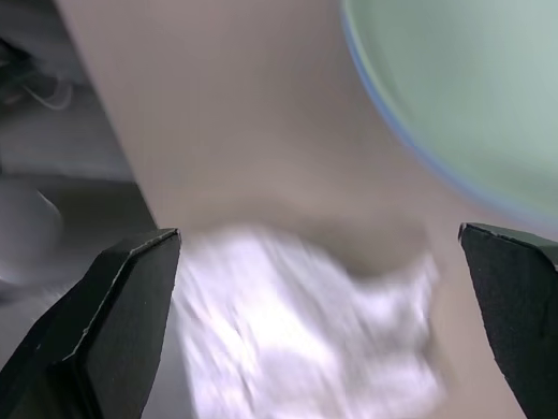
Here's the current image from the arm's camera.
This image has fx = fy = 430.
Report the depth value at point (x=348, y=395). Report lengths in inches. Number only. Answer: 6.7
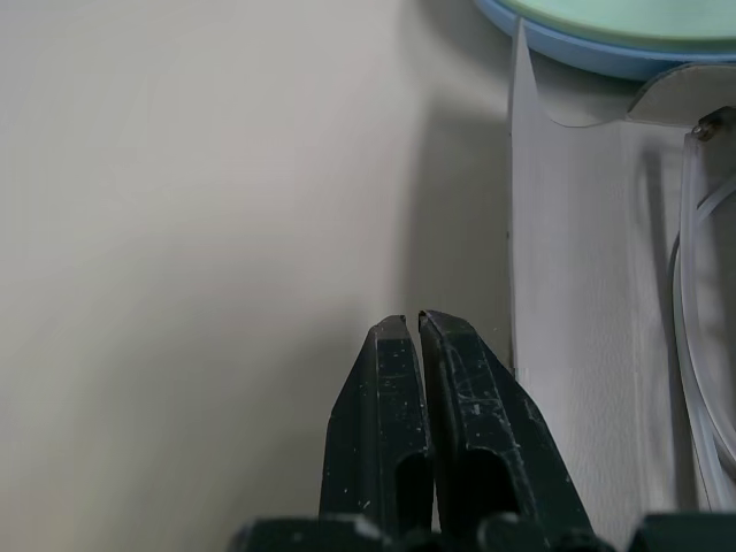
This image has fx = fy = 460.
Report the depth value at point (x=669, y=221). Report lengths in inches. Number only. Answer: 5.9
